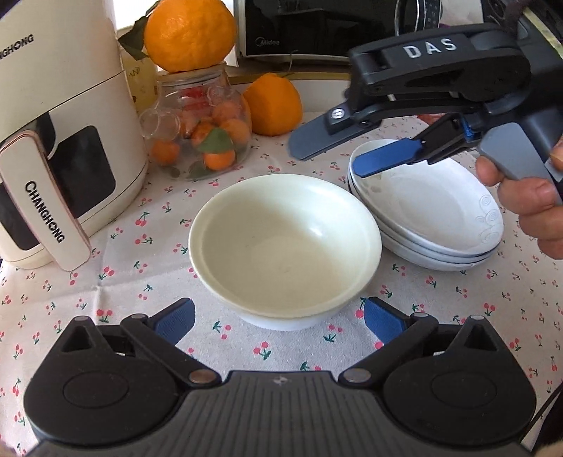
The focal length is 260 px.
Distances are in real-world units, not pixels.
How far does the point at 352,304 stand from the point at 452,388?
134mm

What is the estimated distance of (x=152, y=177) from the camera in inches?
11.48

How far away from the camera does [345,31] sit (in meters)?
0.346

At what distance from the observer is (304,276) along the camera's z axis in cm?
18.0

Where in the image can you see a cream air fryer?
[52,148]

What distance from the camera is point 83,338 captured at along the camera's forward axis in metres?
0.072

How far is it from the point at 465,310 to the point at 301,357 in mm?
144

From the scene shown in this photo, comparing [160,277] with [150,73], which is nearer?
[160,277]

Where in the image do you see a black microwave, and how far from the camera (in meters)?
[316,25], 0.326 meters

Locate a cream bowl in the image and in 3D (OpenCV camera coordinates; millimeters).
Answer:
(285,246), at (4, 6, 195)

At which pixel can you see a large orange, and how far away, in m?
(190, 31), 0.166 m

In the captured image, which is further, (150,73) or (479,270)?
(150,73)

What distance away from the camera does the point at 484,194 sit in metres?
0.227

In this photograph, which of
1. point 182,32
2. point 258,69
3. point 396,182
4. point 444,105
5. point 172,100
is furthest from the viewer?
point 258,69

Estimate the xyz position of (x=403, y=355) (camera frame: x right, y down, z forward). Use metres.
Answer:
(0.037, 0.035, 0.067)

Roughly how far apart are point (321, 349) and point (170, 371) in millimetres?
117

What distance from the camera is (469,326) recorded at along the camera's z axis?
7.3cm

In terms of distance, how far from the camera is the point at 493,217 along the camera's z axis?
203 mm

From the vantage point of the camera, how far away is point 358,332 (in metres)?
0.165

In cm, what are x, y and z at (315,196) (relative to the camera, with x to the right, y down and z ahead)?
(2.7, -3.1, 19.3)

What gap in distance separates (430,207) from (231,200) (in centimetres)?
21.3
